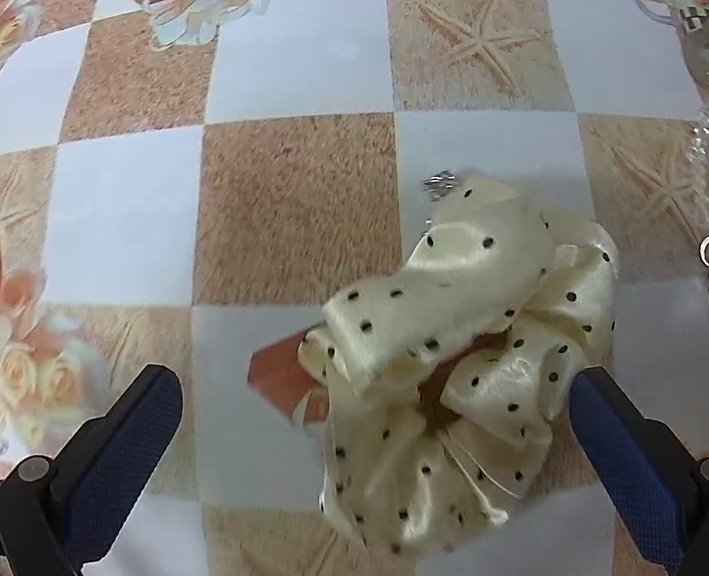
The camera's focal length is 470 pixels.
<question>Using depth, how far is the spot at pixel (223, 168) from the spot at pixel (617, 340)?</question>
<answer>Looks like 5.5 inches.</answer>
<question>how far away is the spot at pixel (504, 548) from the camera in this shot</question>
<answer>Roughly 4.9 inches.</answer>
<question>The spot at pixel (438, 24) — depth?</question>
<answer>The camera is 6.0 inches from the spot at pixel (438, 24).</answer>
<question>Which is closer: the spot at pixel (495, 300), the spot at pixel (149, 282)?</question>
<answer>The spot at pixel (495, 300), I think.</answer>
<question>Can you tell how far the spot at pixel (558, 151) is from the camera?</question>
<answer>I'd say 5.6 inches.</answer>
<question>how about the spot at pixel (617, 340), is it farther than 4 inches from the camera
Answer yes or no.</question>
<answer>yes</answer>
